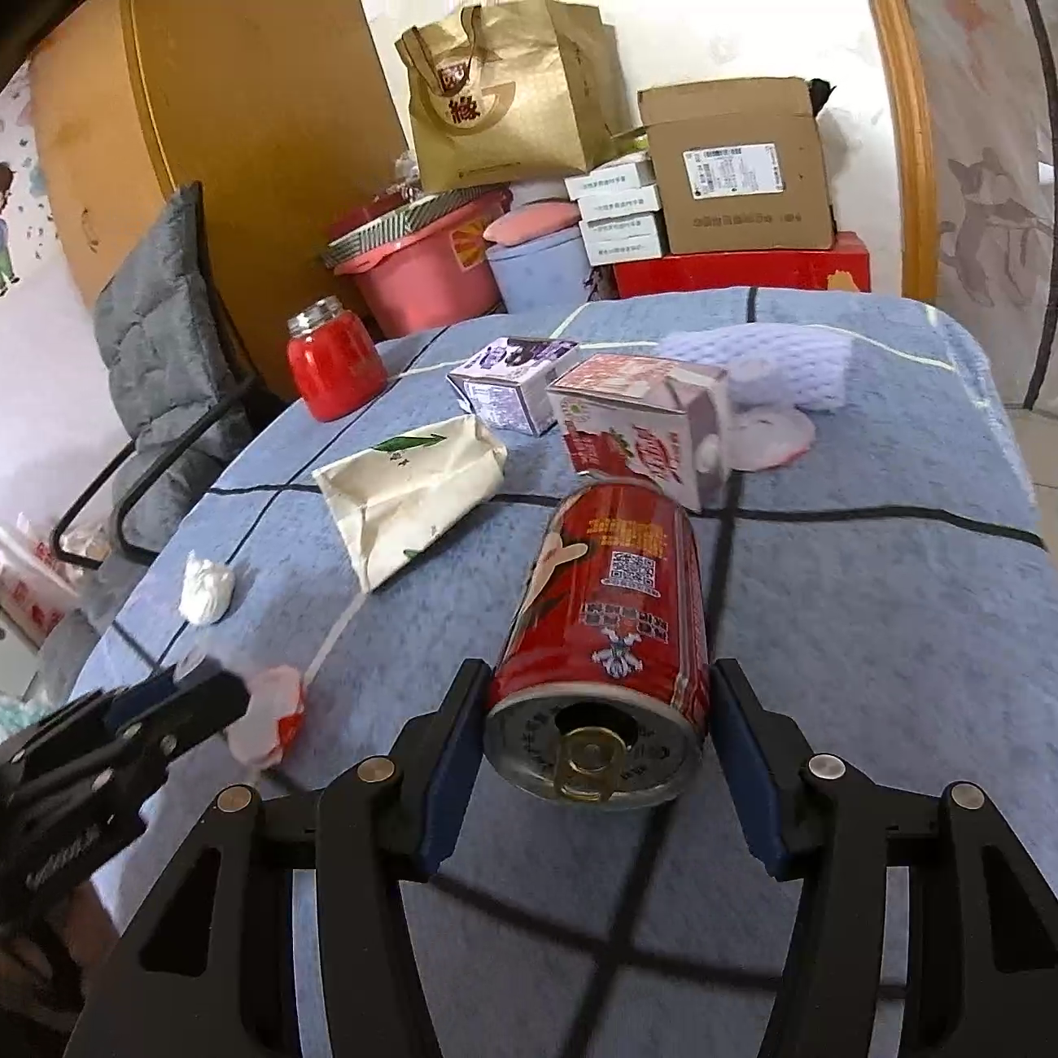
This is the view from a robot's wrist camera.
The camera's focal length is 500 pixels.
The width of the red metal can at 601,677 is 4.5 centimetres.
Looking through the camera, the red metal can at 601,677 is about 9.5 centimetres away.
